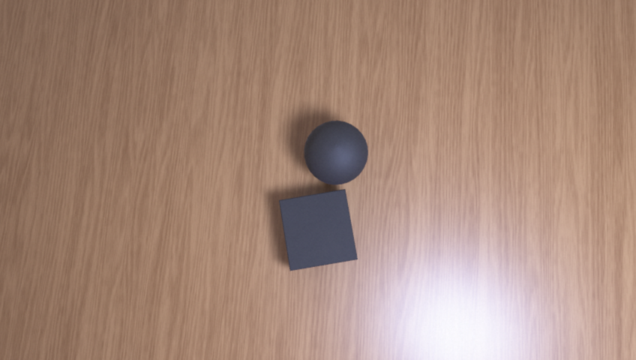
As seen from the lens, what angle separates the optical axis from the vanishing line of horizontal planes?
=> approximately 82°
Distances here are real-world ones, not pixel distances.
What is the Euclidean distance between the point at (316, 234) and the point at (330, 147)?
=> approximately 3.0 inches
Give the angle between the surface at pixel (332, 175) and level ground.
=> approximately 55°
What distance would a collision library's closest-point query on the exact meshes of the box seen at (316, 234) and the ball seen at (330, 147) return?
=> approximately 0.2 inches
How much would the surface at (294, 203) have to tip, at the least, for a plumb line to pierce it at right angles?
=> approximately 0°
